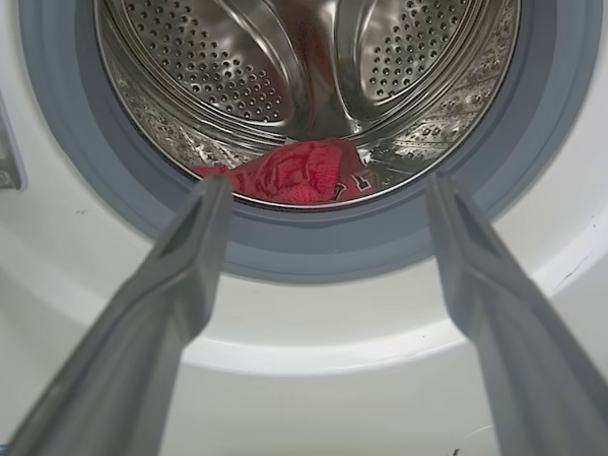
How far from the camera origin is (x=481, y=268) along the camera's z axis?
79 mm

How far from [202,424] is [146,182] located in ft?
0.754

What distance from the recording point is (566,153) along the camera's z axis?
33.0 cm

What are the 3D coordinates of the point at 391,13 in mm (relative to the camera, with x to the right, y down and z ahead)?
(116, -287, 638)

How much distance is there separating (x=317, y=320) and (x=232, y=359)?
0.073m

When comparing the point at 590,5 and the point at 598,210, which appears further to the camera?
the point at 598,210

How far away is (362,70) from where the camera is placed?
68.3cm

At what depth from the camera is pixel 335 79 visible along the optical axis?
0.687 m

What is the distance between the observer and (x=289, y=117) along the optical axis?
2.372 feet

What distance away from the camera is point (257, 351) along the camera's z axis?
427 millimetres

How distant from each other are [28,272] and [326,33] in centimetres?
45.9

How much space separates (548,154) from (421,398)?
0.803 ft

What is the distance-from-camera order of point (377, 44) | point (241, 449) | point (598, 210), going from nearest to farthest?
1. point (598, 210)
2. point (241, 449)
3. point (377, 44)

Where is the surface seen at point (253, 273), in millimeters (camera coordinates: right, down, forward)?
(-37, 33, 383)

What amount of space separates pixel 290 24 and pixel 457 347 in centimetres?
44.8

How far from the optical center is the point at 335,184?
0.530 metres

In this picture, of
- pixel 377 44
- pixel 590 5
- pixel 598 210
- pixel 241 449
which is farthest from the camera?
pixel 377 44

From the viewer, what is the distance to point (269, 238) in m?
0.393

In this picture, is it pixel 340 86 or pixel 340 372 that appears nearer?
pixel 340 372

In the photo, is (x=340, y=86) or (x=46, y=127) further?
(x=340, y=86)

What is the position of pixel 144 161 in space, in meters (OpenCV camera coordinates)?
(-0.118, -0.049, 0.375)

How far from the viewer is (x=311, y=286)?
39.8 centimetres

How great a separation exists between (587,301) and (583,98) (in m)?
0.169
